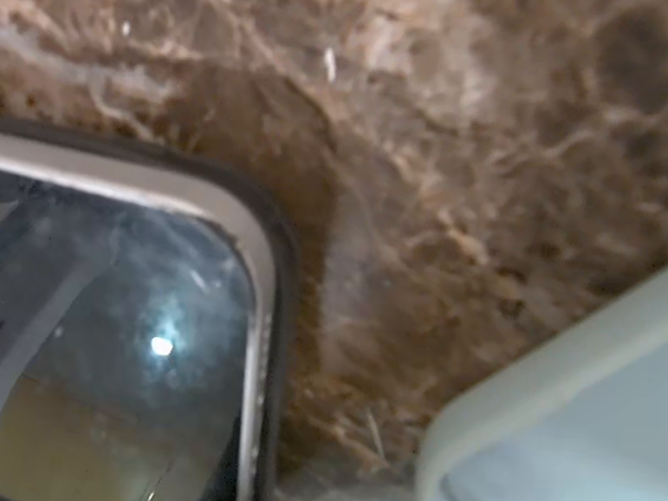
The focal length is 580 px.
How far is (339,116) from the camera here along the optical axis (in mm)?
77

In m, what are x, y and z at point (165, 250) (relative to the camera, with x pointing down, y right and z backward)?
(0.000, -0.023, -0.075)

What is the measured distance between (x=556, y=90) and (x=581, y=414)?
4.0 cm

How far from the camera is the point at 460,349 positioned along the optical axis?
0.284 feet

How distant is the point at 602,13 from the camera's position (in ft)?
0.225

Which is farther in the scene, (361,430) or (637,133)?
(361,430)

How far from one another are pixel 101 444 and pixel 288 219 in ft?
0.158

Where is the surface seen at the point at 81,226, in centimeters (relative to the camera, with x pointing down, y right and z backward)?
(-0.3, -3.6, -7.7)

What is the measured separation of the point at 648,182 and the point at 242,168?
0.163 ft

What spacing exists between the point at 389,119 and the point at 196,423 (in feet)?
0.164

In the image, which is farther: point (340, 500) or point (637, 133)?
point (340, 500)

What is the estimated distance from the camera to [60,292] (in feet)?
0.270

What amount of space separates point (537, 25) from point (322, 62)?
0.025m

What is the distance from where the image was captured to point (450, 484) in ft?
0.305

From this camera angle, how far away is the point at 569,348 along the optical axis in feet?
0.257

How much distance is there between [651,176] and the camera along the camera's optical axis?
74mm

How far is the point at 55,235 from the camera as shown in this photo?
0.078 m

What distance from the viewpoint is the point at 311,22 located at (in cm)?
7.3

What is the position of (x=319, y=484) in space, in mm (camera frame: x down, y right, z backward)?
(36, -3, -100)

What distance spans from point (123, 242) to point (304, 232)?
1.01 inches
